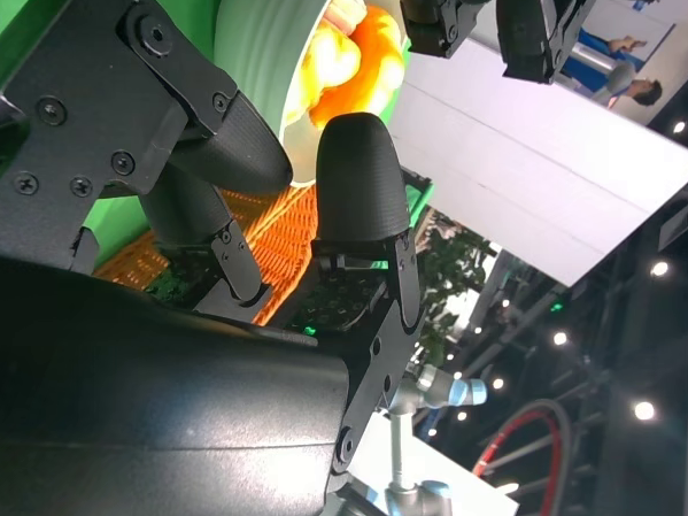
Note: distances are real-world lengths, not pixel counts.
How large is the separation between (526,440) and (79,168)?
5.844 metres

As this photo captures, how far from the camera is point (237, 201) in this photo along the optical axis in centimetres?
37.7

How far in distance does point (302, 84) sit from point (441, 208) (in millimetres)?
2660

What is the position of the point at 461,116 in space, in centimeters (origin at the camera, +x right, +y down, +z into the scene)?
(64.7, -78.0, 243.0)

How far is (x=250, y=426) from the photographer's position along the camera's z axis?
6.2cm

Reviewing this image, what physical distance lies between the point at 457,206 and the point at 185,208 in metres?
2.785

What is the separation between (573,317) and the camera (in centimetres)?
528.9

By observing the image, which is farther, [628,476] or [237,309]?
[628,476]

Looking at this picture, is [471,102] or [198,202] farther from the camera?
[471,102]

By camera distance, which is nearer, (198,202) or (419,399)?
(198,202)

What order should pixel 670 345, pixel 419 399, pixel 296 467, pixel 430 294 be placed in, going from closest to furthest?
pixel 296 467 → pixel 419 399 → pixel 670 345 → pixel 430 294

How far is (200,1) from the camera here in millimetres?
291

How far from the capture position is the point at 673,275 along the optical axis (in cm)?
404.7

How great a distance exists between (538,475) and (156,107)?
18.320 ft

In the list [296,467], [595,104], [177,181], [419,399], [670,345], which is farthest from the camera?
[670,345]

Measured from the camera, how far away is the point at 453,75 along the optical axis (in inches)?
91.39

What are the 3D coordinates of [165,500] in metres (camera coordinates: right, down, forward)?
(-0.021, 0.029, 0.053)

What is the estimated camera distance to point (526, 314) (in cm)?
575.0

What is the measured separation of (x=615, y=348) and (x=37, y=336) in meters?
5.201

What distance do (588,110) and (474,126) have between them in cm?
56.8

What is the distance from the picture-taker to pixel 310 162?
37.9cm

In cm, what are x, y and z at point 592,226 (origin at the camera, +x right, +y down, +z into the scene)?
(137.4, -17.2, 241.3)

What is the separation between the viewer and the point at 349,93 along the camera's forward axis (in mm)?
321
